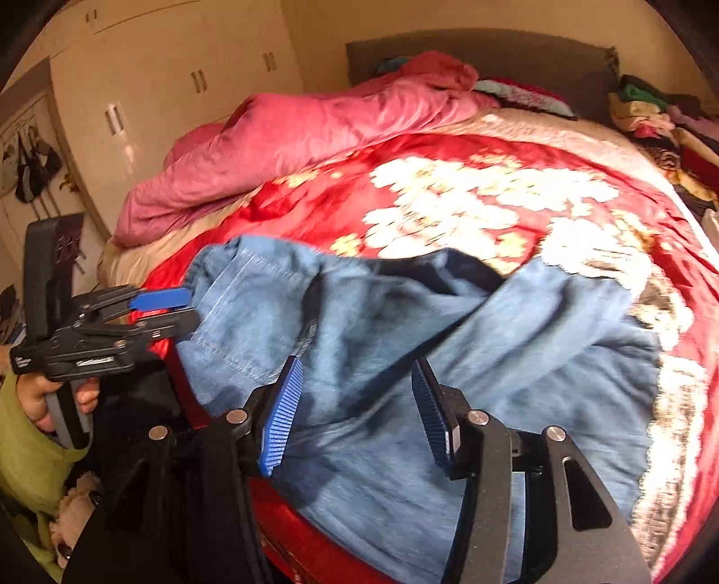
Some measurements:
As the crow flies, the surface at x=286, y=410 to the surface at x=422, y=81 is 147 cm.
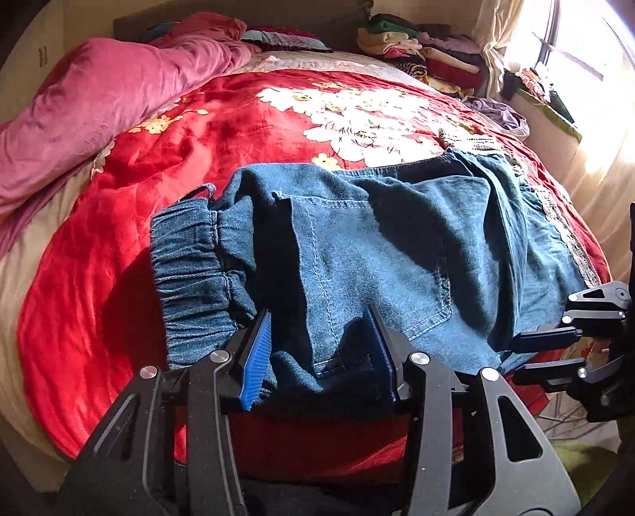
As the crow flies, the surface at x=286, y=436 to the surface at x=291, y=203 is 12 cm.
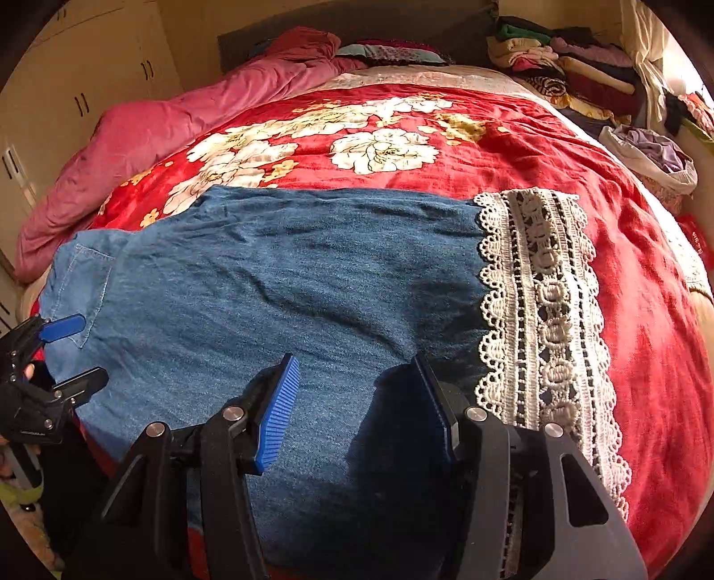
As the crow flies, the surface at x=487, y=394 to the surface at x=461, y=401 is 2 cm.
